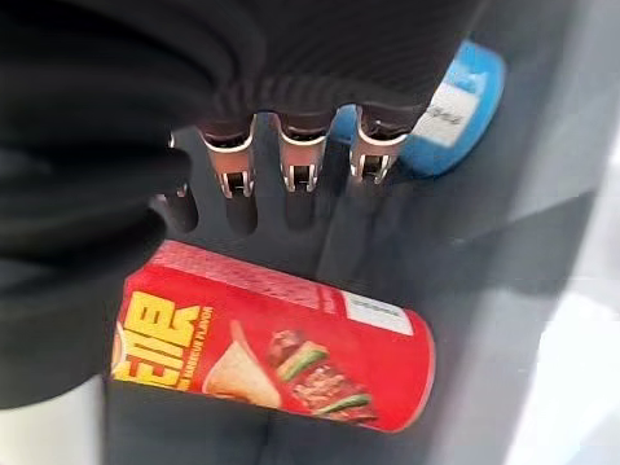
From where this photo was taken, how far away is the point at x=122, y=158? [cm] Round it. The point at x=122, y=158 sits about 5 cm away.
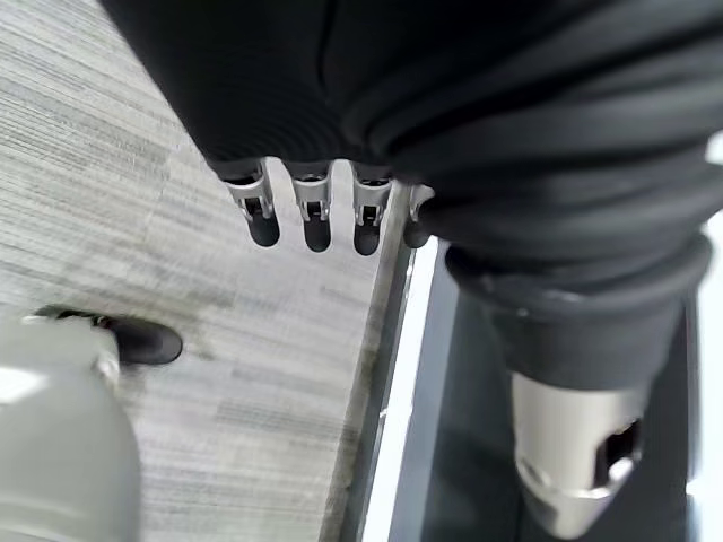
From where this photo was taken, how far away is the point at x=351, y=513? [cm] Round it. The point at x=351, y=513 sits about 61 cm away.
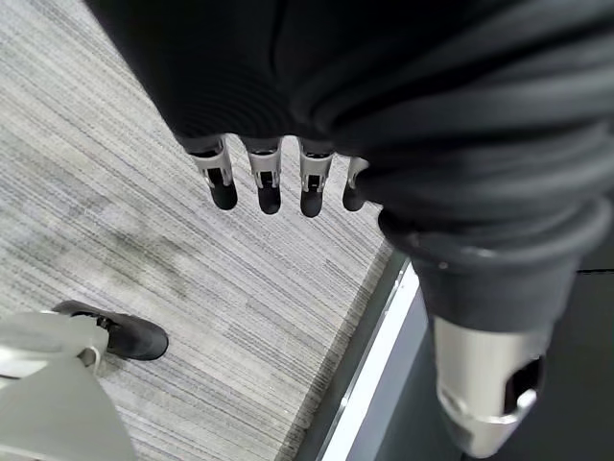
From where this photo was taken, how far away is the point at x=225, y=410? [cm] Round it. The point at x=225, y=410 sits about 57 cm away.
